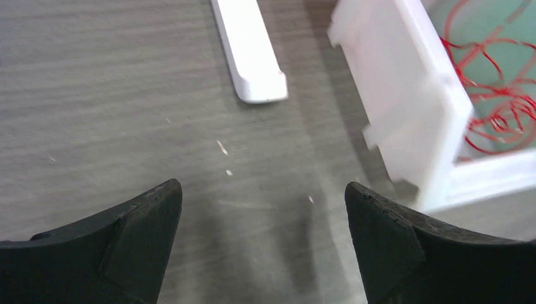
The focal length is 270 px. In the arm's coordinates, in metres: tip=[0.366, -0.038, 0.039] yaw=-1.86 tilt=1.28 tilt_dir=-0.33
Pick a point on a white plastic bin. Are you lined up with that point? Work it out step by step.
White plastic bin: pixel (418, 106)
Going straight down, the gripper lands at: (258, 197)
Offset right in the picture ≈ 0.077 m
Offset up in the picture ≈ 0.035 m
Picture right, in the arm's axes = (cos(yaw), sin(yaw)) = (cos(-1.86), sin(-1.86)) = (-0.285, -0.958)
Picture up, in the arm's axes = (-sin(yaw), cos(yaw)) = (0.958, -0.285)
Move = offset right * picture right + offset up * picture up = 0.077 * (-0.285, -0.958) + 0.035 * (0.958, -0.285) = (0.012, -0.084) m
Target = tip + move = (0.366, -0.038) + (0.012, -0.084) = (0.378, -0.122) m
Length of the move = sqrt(0.012^2 + (-0.084)^2) = 0.085 m
Lined up (within 0.02 m)? 0.085 >= 0.02, so no
